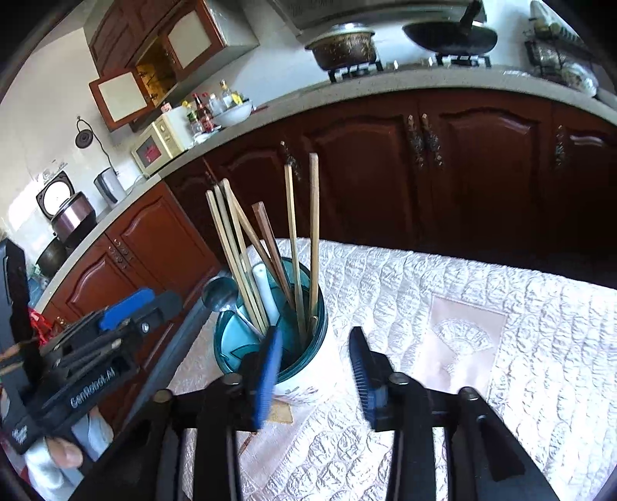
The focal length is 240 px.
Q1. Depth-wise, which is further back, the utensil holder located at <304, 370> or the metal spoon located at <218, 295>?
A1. The metal spoon, it's more distant.

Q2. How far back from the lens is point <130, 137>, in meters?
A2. Roughly 1.12 meters.

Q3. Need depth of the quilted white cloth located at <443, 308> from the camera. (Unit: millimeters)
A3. It's 252 millimeters away.

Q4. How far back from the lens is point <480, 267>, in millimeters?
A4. The camera is 235 millimeters from point <480, 267>.

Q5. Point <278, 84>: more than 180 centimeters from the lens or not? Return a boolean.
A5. false

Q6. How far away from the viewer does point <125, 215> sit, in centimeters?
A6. Approximately 84 centimeters.

